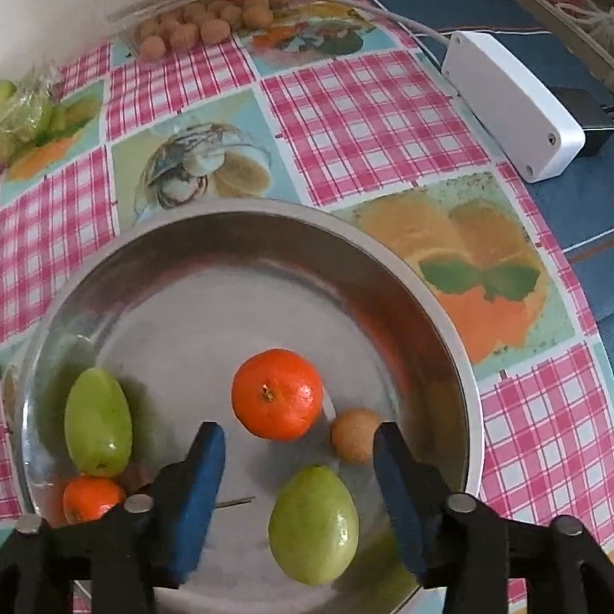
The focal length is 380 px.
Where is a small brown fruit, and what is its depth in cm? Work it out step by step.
Pixel: (356, 436)
Opposite edges: (345, 462), (360, 408)
Size in pixels = sqrt((360 - 345)^2 + (462 - 408)^2) = 56 px
Physical size ≈ 2.5 cm
Distance = focal length * physical size / size in pixels = 380 * 2.5 / 56 = 17.0 cm
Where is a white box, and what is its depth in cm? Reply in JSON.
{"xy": [513, 102], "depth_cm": 17.2}
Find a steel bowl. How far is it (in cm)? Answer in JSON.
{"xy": [433, 306], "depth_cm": 15.2}
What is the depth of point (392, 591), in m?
0.135
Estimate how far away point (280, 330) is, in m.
0.189
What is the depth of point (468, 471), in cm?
13.5
